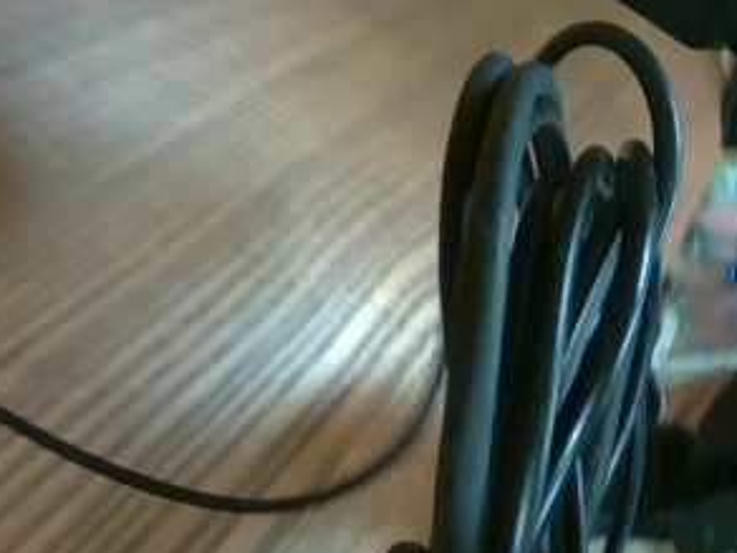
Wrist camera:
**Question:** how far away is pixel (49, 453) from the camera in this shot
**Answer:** 0.252 m.

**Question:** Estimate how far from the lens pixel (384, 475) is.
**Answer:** 0.358 m.

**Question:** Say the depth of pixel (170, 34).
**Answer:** 0.298 m.

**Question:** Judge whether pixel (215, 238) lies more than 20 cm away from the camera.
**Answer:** Yes.

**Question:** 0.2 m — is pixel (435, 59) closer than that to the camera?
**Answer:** No.

